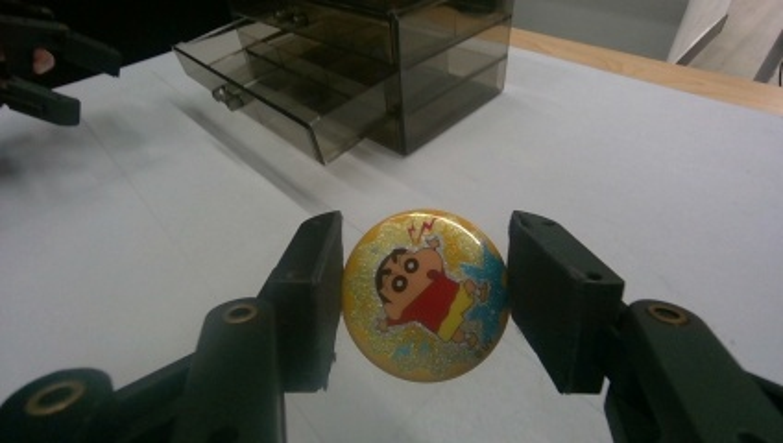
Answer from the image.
Can the hand, opened 0.7 inches, get around the round badge?
No.
What's the camera's distance to the round badge? In inches, please. Number only.
3.3
